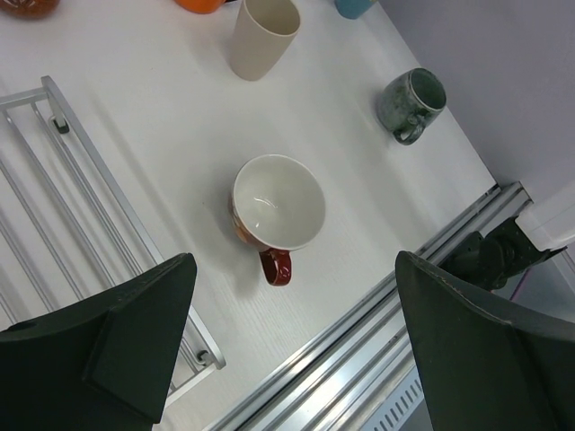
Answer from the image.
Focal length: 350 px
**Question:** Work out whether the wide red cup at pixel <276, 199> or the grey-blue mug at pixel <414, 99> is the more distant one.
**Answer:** I'd go with the grey-blue mug.

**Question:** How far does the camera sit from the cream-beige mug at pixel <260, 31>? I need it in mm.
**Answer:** The depth is 419 mm.

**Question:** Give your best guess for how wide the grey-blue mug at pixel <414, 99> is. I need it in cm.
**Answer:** I'd put it at 11 cm.

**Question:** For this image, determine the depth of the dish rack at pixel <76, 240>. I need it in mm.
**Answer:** I'd say 357 mm.

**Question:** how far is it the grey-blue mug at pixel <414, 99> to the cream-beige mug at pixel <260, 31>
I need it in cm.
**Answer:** My estimate is 26 cm.

